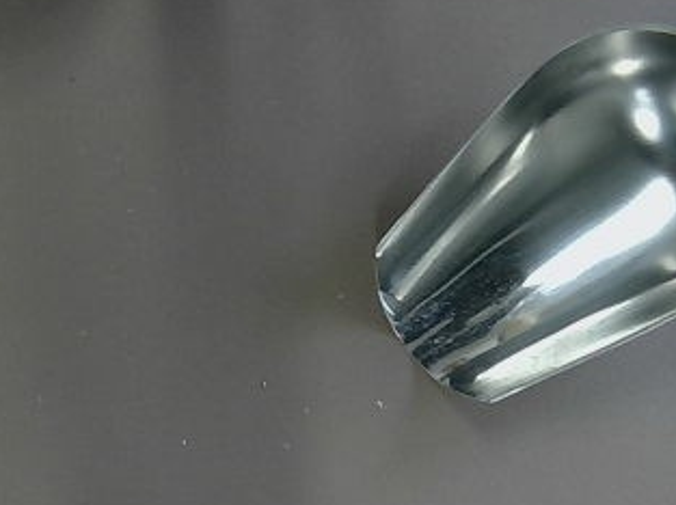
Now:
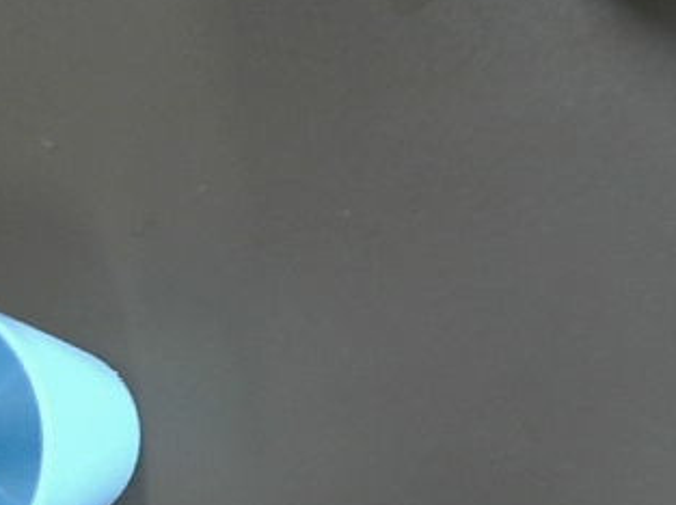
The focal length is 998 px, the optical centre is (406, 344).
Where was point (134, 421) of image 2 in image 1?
out of view
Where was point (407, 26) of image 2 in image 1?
out of view
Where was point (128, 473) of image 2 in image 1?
out of view
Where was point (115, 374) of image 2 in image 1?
out of view
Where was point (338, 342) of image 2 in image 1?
out of view
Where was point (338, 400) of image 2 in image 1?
out of view
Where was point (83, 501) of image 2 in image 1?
out of view
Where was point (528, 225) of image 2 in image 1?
out of view
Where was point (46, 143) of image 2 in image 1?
out of view
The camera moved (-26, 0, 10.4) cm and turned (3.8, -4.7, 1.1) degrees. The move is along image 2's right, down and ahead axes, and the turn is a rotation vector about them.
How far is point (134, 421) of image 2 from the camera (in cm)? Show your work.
In image 1: out of view, so can't triangulate
Depth by eye ~ 30.8 cm
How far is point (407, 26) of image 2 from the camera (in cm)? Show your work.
In image 1: out of view, so can't triangulate
Depth by eye ~ 31.1 cm
